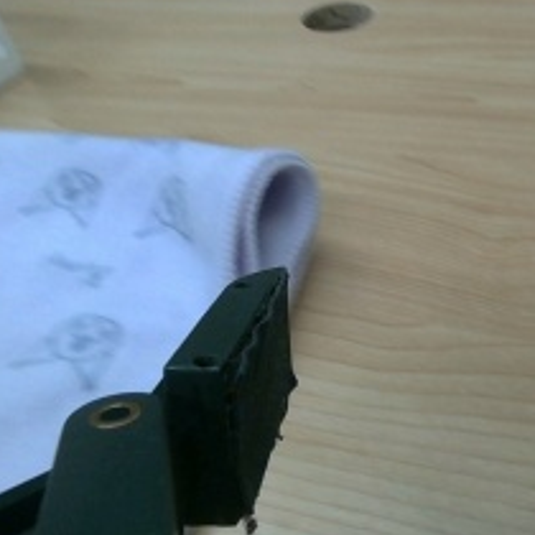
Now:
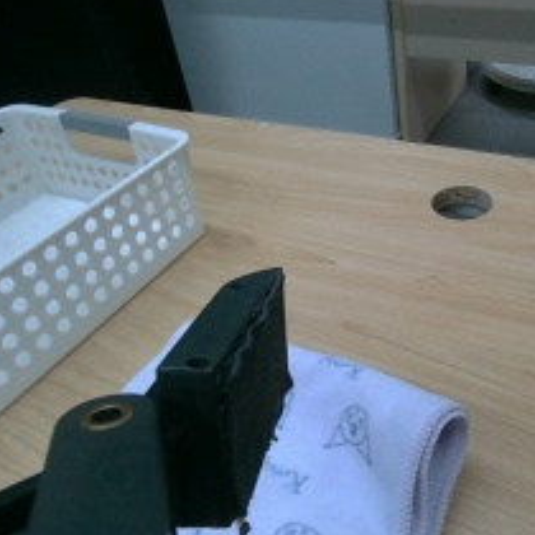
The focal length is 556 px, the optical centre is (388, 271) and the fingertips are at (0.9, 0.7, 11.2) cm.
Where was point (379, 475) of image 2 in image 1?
[198, 248]
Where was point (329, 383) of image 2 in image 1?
[144, 163]
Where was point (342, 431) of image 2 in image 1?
[158, 213]
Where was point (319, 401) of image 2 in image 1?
[133, 185]
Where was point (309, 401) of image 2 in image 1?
[120, 189]
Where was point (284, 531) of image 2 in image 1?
[67, 323]
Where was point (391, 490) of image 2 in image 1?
[209, 260]
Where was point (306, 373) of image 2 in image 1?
[115, 160]
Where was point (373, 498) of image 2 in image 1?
[192, 277]
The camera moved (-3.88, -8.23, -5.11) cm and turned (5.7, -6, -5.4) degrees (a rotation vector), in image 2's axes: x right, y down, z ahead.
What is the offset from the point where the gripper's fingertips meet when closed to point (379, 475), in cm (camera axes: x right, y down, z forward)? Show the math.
Match in image 1: (198, 248)
Lens distortion: small
With the camera's turn undone = (198, 248) rotated by (-5.7, 6, 5.4) degrees = (261, 289)
Disparity in y = 289 - 475 = -186 px
Pixels from centre = 289 - 271 = 18 px
Depth = (focal length * move down - pixels from centre * move ahead) / disparity = (556 * (-8.23) - 18 * (-5.11)) / (-186) = (-4575.88 - (-91.98)) / (-186) = -4483.9 / (-186) = 24.1 cm
Right of the camera = (x - centre x) * depth / focal length = (379 - 388) * 24.1 / 556 = -0.4 cm
Down from the camera = (y - centre y) * depth / focal length = (475 - 271) * 24.1 / 556 = 8.8 cm
From the fingertips = (right, down, depth) - fingertips = (-0.4, 8.8, 24.1) - (0.9, 0.7, 11.2) = (-1.3, 8.1, 12.9) cm
Between the fingers? no
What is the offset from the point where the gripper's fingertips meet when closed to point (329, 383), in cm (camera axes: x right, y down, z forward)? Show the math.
Match in image 1: (144, 163)
Lens distortion: small
With the camera's turn undone = (144, 163) rotated by (-5.7, 6, 5.4) degrees = (222, 204)
Disparity in y = 204 - 383 = -179 px
Pixels from centre = 204 - 271 = -67 px
Depth = (focal length * move down - pixels from centre * move ahead) / disparity = (556 * (-8.23) - (-67) * (-5.11)) / (-179) = (-4575.88 - 342.37) / (-179) = -4918.25 / (-179) = 27.5 cm
Right of the camera = (x - centre x) * depth / focal length = (329 - 388) * 27.5 / 556 = -2.9 cm
Down from the camera = (y - centre y) * depth / focal length = (383 - 271) * 27.5 / 556 = 5.5 cm
From the fingertips = (right, down, depth) - fingertips = (-2.9, 5.5, 27.5) - (0.9, 0.7, 11.2) = (-3.8, 4.8, 16.3) cm
Between the fingers? no
